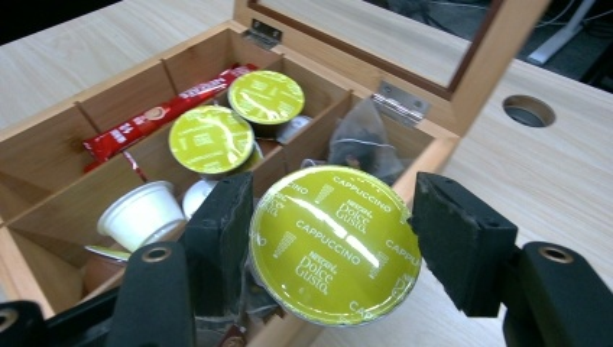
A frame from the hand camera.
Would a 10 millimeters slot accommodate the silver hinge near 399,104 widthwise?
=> no
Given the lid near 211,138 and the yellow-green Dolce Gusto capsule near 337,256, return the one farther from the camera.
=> the lid
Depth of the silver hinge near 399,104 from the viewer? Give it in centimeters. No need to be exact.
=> 22 centimeters
